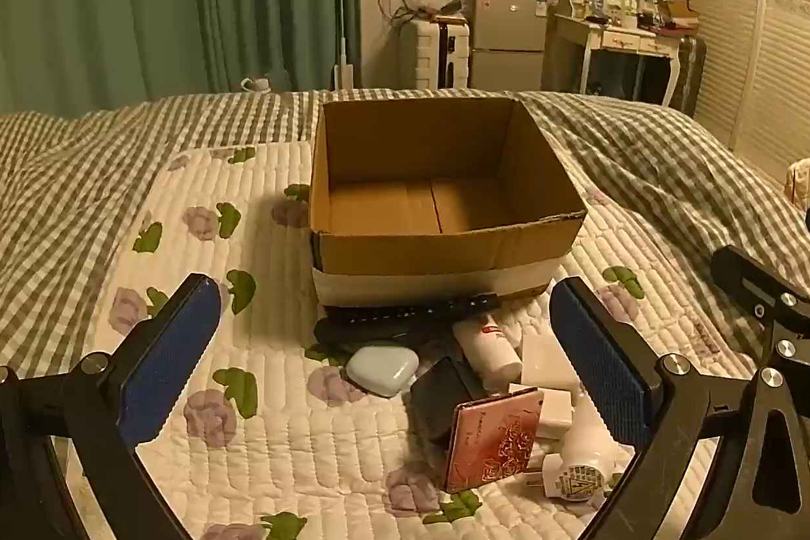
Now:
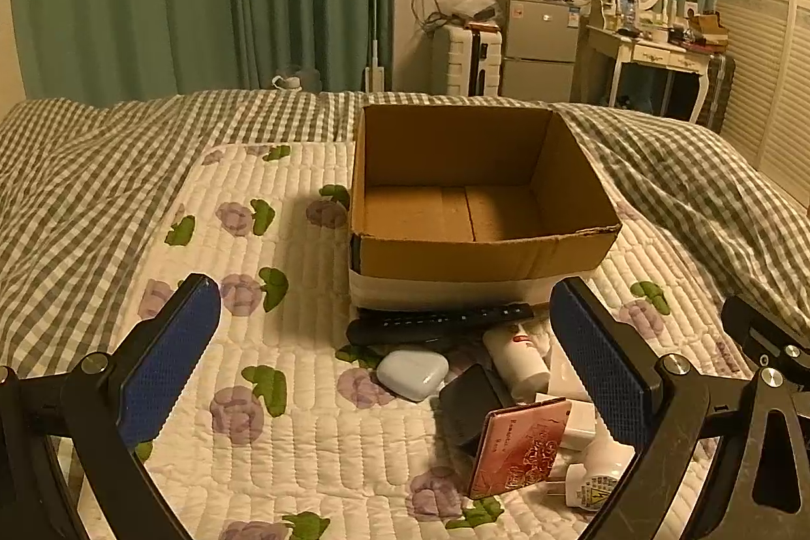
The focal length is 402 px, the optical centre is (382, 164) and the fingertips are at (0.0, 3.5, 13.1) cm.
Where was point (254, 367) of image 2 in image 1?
[225, 370]
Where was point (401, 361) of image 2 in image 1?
[370, 357]
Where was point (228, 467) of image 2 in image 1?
[205, 471]
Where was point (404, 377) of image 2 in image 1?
[373, 373]
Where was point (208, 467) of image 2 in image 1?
[186, 471]
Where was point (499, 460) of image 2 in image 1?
[472, 452]
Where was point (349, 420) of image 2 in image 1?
[321, 418]
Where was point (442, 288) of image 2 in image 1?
[408, 282]
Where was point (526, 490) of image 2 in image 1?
[504, 481]
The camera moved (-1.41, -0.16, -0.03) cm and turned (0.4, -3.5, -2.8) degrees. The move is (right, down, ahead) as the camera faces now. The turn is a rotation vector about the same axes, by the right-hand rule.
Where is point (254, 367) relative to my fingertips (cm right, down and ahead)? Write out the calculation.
Match in image 1: (225, 370)
Lens distortion: too large to triangulate
Depth: about 27.1 cm
Right of the camera: about -9.9 cm
Down from the camera: about 15.7 cm
Offset = (right, down, depth) - fingertips = (-9.9, 15.7, 27.1) - (0.0, 3.5, 13.1) = (-9.9, 12.2, 14.0) cm
Is that point where the fingertips would close? no
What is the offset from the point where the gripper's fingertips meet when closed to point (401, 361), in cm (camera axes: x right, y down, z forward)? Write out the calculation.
Match in image 1: (370, 357)
Lens distortion: too large to triangulate
Depth: about 29.2 cm
Right of the camera: about 1.4 cm
Down from the camera: about 15.7 cm
Offset = (right, down, depth) - fingertips = (1.4, 15.7, 29.2) - (0.0, 3.5, 13.1) = (1.4, 12.2, 16.1) cm
Is that point where the fingertips would close? no
